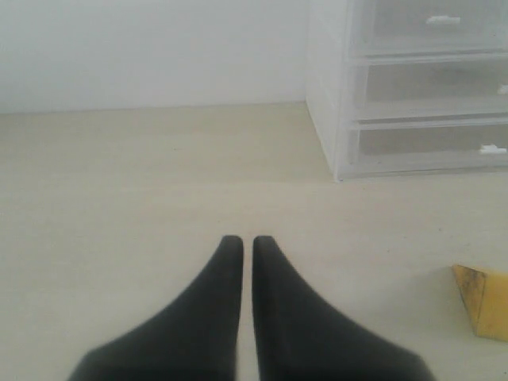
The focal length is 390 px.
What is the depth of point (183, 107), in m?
0.70
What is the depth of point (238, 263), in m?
0.10
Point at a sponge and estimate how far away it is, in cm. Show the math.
Pixel: (483, 302)
Edges: (480, 269), (480, 336)
Span in pixels = 336 - 269 = 67 px
Actual span ≈ 5.1 cm
Depth = focal length · actual span / span in pixels = 390 · 5.1 / 67 = 29.7 cm
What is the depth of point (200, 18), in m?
0.61
